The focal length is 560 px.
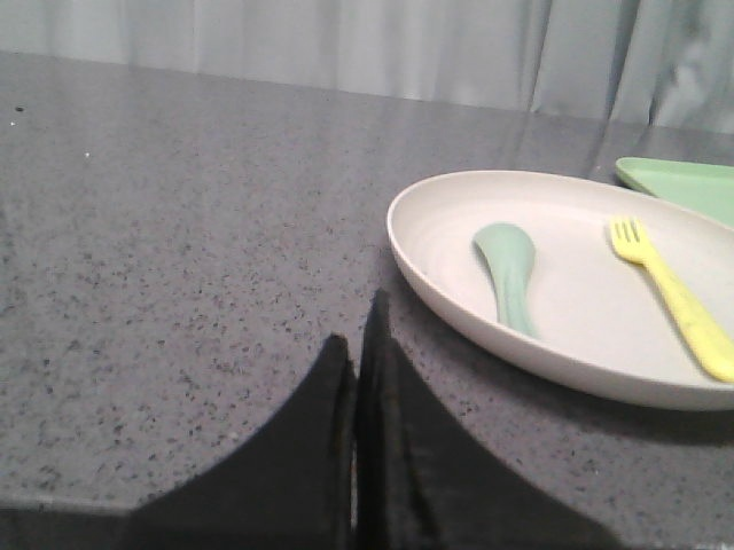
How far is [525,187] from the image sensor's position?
0.405 meters

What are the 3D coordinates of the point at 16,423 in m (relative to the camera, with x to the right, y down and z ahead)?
(-0.121, 0.060, 0.195)

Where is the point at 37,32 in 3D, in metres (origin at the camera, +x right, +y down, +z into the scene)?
(-0.423, -0.277, 0.724)

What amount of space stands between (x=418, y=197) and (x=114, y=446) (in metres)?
0.225

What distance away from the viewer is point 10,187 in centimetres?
36.6

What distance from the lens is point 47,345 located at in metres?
0.232

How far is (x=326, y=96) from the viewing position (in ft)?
2.347

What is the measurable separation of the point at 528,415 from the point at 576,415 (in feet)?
0.067

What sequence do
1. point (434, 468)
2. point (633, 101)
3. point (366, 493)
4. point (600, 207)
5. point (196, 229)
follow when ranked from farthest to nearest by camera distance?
point (633, 101), point (600, 207), point (196, 229), point (366, 493), point (434, 468)

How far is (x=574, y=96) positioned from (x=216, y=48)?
1.560 ft

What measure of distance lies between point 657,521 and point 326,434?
0.162 meters

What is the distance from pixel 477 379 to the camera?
0.241 meters

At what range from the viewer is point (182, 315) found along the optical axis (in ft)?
0.855

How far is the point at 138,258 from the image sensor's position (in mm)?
303

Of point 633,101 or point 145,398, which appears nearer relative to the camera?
point 145,398

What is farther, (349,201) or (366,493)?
(349,201)

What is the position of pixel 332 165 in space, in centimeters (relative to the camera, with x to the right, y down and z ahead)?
(-3.1, -7.1, 47.7)

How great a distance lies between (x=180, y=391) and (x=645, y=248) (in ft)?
0.945

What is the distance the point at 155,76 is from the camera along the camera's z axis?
708 millimetres

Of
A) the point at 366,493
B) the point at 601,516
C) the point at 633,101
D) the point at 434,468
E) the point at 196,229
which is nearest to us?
the point at 434,468

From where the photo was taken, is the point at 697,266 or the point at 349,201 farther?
the point at 349,201

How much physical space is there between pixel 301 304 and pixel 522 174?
208mm

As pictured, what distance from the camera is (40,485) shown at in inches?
6.87
